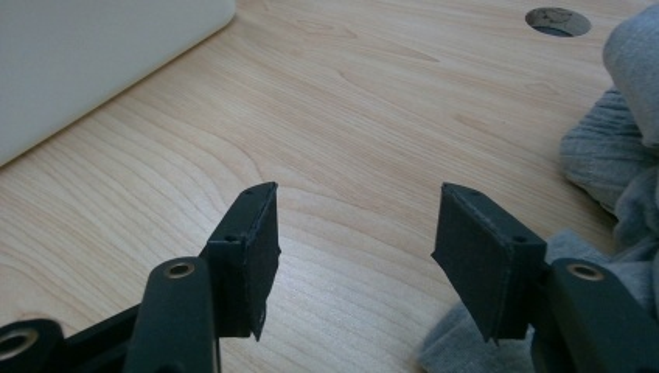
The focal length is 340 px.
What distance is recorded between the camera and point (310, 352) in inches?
5.36

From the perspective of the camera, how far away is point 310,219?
6.95 inches

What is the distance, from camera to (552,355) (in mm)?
64

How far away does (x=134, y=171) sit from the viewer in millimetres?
204

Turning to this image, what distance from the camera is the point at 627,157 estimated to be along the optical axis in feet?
0.48

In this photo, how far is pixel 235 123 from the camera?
0.23m

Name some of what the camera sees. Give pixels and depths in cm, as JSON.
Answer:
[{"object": "cloth", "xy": [622, 146], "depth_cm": 15.1}]

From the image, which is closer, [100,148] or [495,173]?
[495,173]

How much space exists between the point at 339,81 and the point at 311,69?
2.7cm

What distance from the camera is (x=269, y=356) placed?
0.444ft

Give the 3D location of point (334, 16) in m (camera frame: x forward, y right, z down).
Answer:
(0.306, 0.006, -0.155)

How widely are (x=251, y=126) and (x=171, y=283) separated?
0.565 ft

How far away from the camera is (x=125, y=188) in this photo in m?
0.20

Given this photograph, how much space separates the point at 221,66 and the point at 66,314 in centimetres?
19.5

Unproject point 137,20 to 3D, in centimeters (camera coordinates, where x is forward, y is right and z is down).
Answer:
(23.6, -13.5, -11.6)

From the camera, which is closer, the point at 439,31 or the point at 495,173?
the point at 495,173

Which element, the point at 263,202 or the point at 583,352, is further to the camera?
the point at 263,202

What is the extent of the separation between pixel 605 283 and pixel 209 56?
0.29 metres
